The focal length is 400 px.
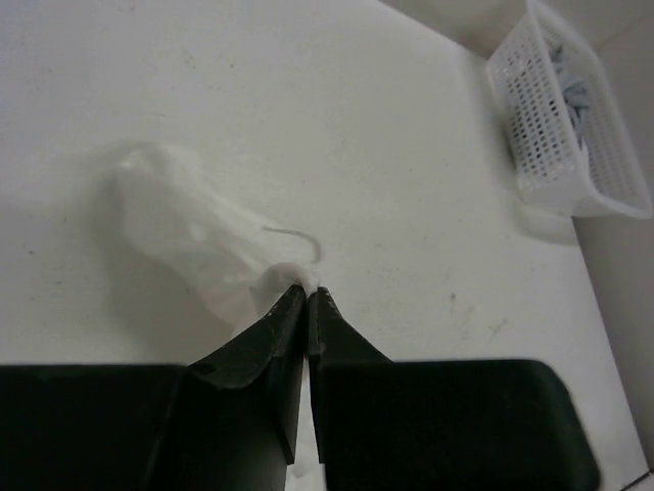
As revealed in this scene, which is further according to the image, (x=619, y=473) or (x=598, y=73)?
(x=598, y=73)

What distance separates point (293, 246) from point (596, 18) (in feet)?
2.32

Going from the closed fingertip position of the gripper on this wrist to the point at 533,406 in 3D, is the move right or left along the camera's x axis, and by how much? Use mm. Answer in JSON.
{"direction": "right", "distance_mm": 22}

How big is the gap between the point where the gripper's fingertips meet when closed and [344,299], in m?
0.23

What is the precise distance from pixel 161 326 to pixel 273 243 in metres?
0.11

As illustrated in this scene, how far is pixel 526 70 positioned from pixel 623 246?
1.141 feet

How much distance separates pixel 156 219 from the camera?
29.5cm

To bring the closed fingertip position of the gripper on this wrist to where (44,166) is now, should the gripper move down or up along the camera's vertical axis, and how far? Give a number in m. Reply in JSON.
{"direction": "up", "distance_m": 0.074}

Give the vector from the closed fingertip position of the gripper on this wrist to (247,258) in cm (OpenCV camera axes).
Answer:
(-5.3, -1.1, 17.2)

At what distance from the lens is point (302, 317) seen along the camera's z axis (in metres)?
0.13

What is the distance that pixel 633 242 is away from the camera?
673mm

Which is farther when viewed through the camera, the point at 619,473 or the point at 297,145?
the point at 619,473

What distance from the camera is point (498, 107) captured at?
0.66 meters

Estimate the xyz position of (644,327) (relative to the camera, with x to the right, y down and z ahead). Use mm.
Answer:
(537, 126, 652)

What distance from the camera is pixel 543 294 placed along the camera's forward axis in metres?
0.57

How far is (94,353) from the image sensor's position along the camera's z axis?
25.0 centimetres

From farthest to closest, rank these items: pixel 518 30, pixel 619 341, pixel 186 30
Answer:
pixel 619 341
pixel 518 30
pixel 186 30

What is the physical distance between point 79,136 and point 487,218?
1.599 ft

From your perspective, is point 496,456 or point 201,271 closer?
point 496,456

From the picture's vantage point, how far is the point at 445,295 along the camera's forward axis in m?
0.45

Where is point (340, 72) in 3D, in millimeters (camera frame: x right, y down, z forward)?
(25, -209, 464)

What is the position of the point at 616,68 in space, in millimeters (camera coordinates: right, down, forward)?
(541, -333, 717)

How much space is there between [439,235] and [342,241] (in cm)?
15.0

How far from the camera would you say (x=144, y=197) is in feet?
0.97

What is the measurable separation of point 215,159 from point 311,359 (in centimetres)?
28.9

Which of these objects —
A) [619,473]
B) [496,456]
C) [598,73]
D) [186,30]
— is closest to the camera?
[496,456]

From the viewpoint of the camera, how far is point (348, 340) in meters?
0.09
